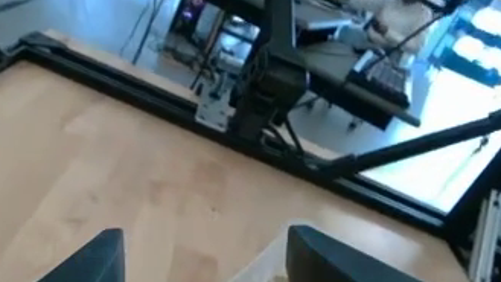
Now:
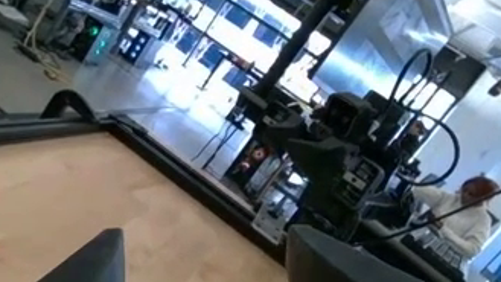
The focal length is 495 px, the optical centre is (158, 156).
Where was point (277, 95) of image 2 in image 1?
out of view
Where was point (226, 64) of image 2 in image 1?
out of view
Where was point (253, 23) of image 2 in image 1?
out of view
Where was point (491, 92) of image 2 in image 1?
out of view
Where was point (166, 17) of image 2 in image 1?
out of view
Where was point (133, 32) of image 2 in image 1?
out of view
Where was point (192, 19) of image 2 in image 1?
out of view
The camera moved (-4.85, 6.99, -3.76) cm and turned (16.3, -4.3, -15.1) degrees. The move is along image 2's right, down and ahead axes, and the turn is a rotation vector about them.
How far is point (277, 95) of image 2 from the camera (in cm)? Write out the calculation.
Same point in image 1: out of view, so can't triangulate
Estimated depth ≈ 141.5 cm
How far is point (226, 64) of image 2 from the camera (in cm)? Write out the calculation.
Same point in image 1: out of view, so can't triangulate
Estimated depth ≈ 480.5 cm
